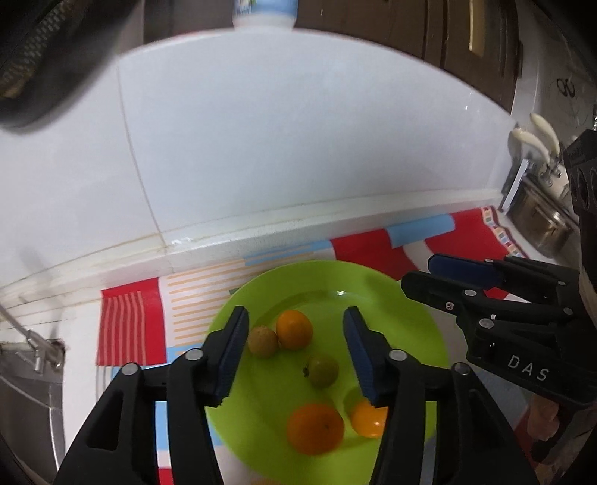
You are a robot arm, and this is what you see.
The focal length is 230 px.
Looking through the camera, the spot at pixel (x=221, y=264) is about 0.242 m away.
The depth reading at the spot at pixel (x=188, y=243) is 0.227 m.
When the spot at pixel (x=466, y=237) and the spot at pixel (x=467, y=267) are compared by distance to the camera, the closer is the spot at pixel (x=467, y=267).
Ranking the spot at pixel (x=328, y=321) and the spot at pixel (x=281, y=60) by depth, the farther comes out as the spot at pixel (x=328, y=321).
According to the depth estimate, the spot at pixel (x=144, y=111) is 0.127 m from the camera.
